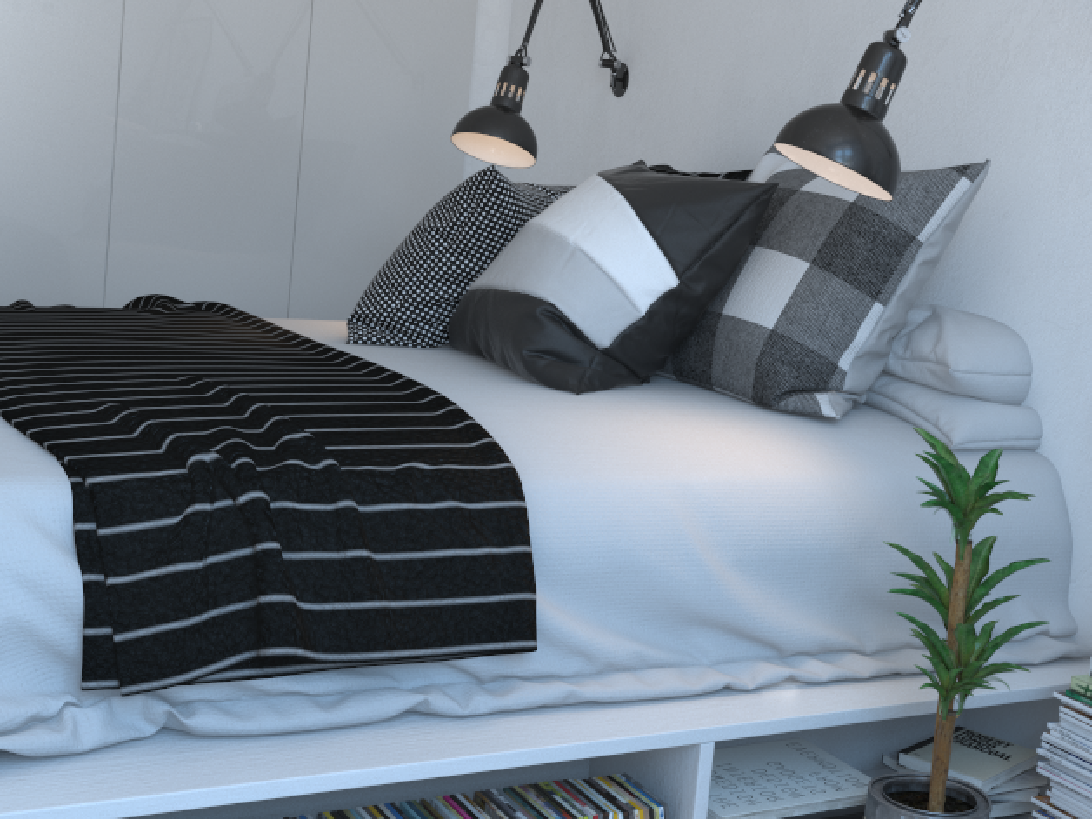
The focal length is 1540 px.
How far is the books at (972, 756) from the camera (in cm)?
250.1
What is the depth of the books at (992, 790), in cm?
250.8
